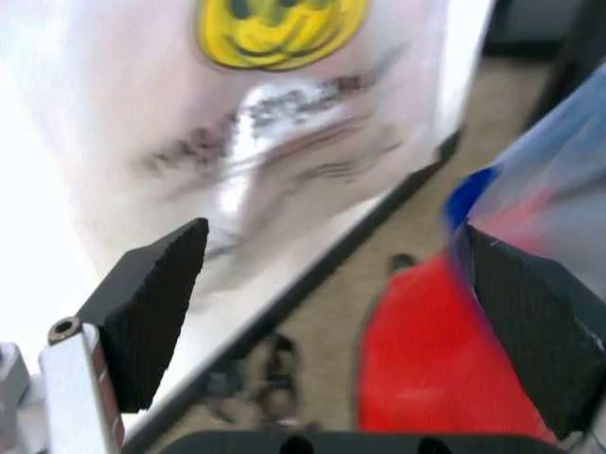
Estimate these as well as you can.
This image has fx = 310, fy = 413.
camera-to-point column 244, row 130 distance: 247 mm
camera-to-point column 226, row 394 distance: 441 mm
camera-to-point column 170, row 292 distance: 98 mm
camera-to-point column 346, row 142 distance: 291 mm
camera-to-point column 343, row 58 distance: 255 mm
